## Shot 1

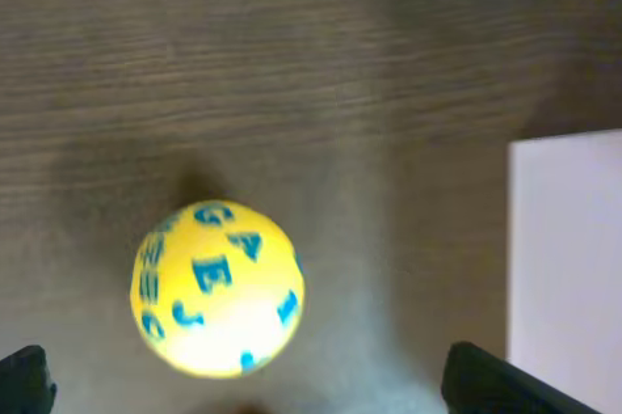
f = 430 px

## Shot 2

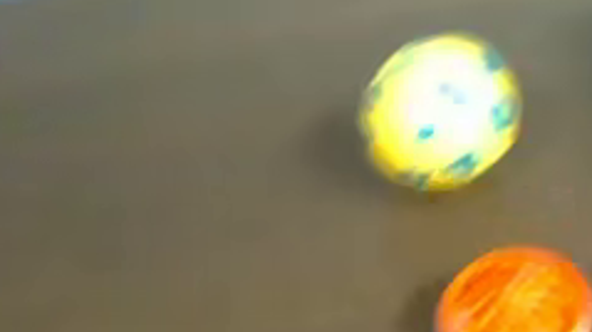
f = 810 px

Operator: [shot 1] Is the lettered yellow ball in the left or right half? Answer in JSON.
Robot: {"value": "left"}
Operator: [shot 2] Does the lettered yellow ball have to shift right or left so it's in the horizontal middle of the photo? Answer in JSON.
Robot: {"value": "left"}
